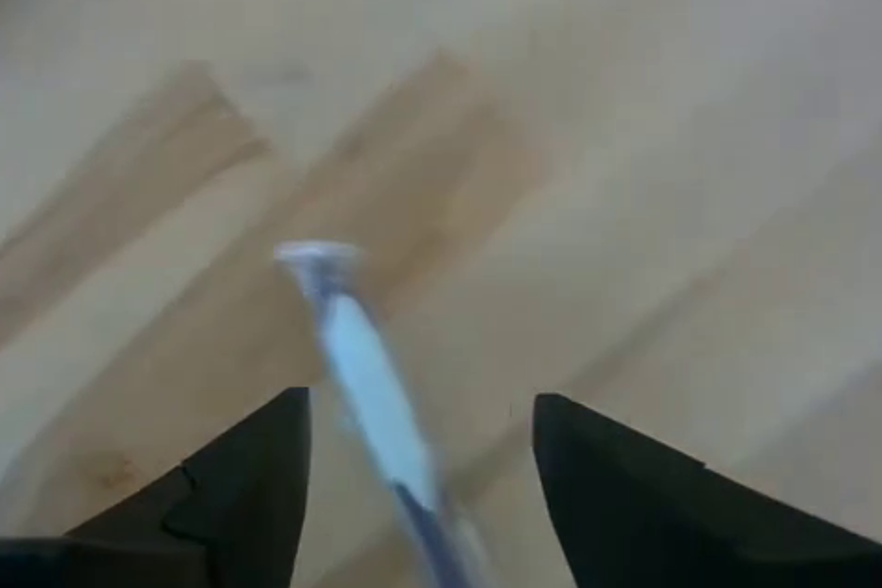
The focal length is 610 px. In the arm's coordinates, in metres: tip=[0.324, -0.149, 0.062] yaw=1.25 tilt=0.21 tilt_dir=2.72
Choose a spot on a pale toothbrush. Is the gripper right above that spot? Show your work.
Pale toothbrush: at (373, 389)
Spot straight below the gripper: (402, 355)
Error right in the picture ≈ -0.009 m
Error up in the picture ≈ -0.008 m
Picture right, in the arm's axes = (cos(yaw), sin(yaw)) = (cos(1.25), sin(1.25)) = (0.315, 0.949)
Picture up, in the arm's axes = (-sin(yaw), cos(yaw)) = (-0.949, 0.315)
Move = error right × picture right + error up × picture up = -0.009 × (0.315, 0.949) + (-0.008) × (-0.949, 0.315) = (0.005, -0.011) m
Target = tip + move = (0.324, -0.149) + (0.005, -0.011) = (0.329, -0.160) m
Distance to move = √(0.005² + (-0.011)²) = 0.012 m
Lined up (within 0.02 m)? 0.012 < 0.02, so yes
